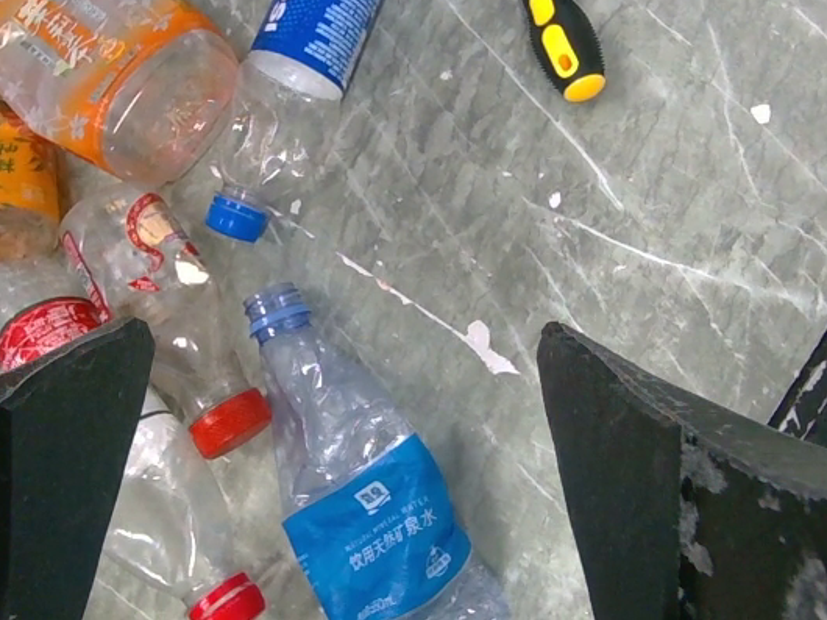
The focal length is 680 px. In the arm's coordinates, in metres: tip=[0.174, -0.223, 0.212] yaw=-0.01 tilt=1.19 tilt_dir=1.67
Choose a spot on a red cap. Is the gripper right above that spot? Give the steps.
Red cap: at (227, 427)
Where the gripper would land: (459, 398)
Offset right in the image ≈ -0.109 m
Offset up in the image ≈ -0.014 m
Image right, in the arm's axes = (cos(yaw), sin(yaw)) = (cos(-0.01), sin(-0.01)) = (1.000, -0.010)
Image up, in the arm's axes = (-sin(yaw), cos(yaw)) = (0.010, 1.000)
Move = offset right × image right + offset up × image up = -0.109 × (1.000, -0.010) + (-0.014) × (0.010, 1.000) = (-0.109, -0.013) m
New position = tip + move = (0.174, -0.223) + (-0.109, -0.013) = (0.065, -0.236) m
Length of the move = √((-0.109)² + (-0.013)²) = 0.110 m
Lined up (within 0.02 m)? 0.110 ≥ 0.02, so no
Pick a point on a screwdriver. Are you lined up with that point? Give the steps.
Screwdriver: at (567, 46)
Where the gripper would land: (459, 398)
Offset right in the image ≈ 0.062 m
Offset up in the image ≈ 0.167 m
Image right, in the arm's axes = (cos(yaw), sin(yaw)) = (cos(-0.01), sin(-0.01)) = (1.000, -0.010)
Image up, in the arm's axes = (-sin(yaw), cos(yaw)) = (0.010, 1.000)
Move = offset right × image right + offset up × image up = 0.062 × (1.000, -0.010) + 0.167 × (0.010, 1.000) = (0.064, 0.166) m
New position = tip + move = (0.174, -0.223) + (0.064, 0.166) = (0.238, -0.057) m
Length of the move = √(0.064² + 0.166²) = 0.178 m
Lined up (within 0.02 m)? 0.178 ≥ 0.02, so no
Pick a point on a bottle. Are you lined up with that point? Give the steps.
Bottle: at (383, 548)
Where the gripper would land: (459, 398)
Offset right in the image ≈ -0.030 m
Offset up in the image ≈ -0.065 m
Image right, in the arm's axes = (cos(yaw), sin(yaw)) = (cos(-0.01), sin(-0.01)) = (1.000, -0.010)
Image up, in the arm's axes = (-sin(yaw), cos(yaw)) = (0.010, 1.000)
Move = offset right × image right + offset up × image up = -0.030 × (1.000, -0.010) + (-0.065) × (0.010, 1.000) = (-0.031, -0.065) m
New position = tip + move = (0.174, -0.223) + (-0.031, -0.065) = (0.143, -0.288) m
Length of the move = √((-0.031)² + (-0.065)²) = 0.072 m
Lined up (within 0.02 m)? 0.072 ≥ 0.02, so no
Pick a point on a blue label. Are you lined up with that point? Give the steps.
Blue label: at (314, 30)
Where the gripper would land: (459, 398)
Offset right in the image ≈ -0.062 m
Offset up in the image ≈ 0.180 m
Image right, in the arm's axes = (cos(yaw), sin(yaw)) = (cos(-0.01), sin(-0.01)) = (1.000, -0.010)
Image up, in the arm's axes = (-sin(yaw), cos(yaw)) = (0.010, 1.000)
Move = offset right × image right + offset up × image up = -0.062 × (1.000, -0.010) + 0.180 × (0.010, 1.000) = (-0.060, 0.181) m
New position = tip + move = (0.174, -0.223) + (-0.060, 0.181) = (0.114, -0.042) m
Length of the move = √((-0.060)² + 0.181²) = 0.191 m
Lined up (within 0.02 m)? 0.191 ≥ 0.02, so no
